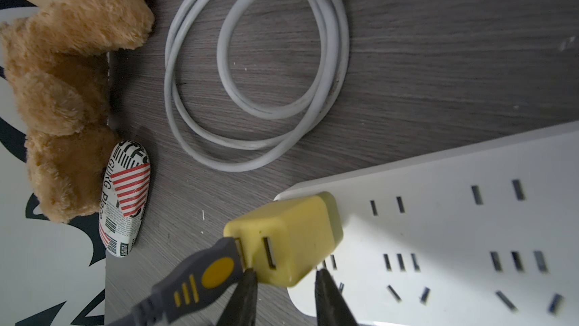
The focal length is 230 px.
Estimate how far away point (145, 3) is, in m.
0.27
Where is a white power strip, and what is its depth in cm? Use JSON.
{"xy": [470, 225], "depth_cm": 9.2}
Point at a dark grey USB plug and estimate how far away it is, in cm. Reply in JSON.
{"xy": [195, 282], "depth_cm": 8.1}
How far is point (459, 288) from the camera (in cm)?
9.6
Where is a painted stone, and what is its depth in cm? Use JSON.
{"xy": [126, 197], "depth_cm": 26.9}
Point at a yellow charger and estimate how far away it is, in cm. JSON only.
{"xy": [286, 236], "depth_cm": 8.7}
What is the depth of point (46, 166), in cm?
25.1
